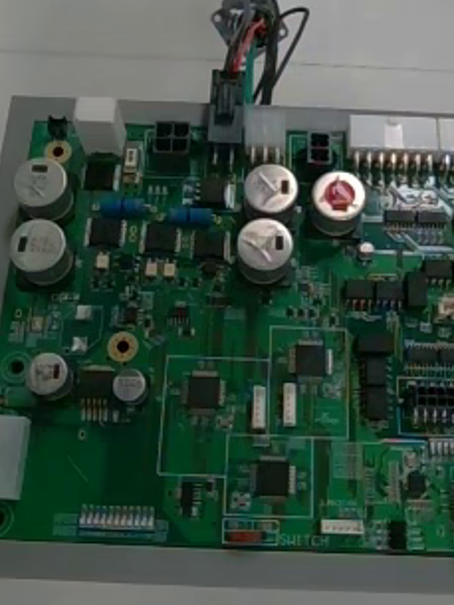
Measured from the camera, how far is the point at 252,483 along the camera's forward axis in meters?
0.242

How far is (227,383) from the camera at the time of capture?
252 millimetres

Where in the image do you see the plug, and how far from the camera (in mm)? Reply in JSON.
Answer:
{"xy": [219, 106], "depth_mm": 265}

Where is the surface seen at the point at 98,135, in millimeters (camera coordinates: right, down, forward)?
(-43, -56, 260)

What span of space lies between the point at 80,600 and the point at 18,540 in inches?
5.47

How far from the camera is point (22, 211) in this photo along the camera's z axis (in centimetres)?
26.5

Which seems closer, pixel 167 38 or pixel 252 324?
pixel 252 324

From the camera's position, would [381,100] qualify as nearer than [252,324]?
No

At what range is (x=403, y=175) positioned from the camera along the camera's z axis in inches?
10.50

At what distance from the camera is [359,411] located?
248 millimetres

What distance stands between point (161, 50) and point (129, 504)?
0.296 meters

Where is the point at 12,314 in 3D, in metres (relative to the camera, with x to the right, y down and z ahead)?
(-0.070, 0.003, 0.259)

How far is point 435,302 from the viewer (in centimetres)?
25.5

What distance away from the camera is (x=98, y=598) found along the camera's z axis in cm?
36.4

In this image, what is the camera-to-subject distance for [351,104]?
0.437m

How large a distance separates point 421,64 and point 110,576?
338mm

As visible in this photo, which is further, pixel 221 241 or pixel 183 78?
pixel 183 78

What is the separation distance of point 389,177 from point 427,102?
0.640 ft
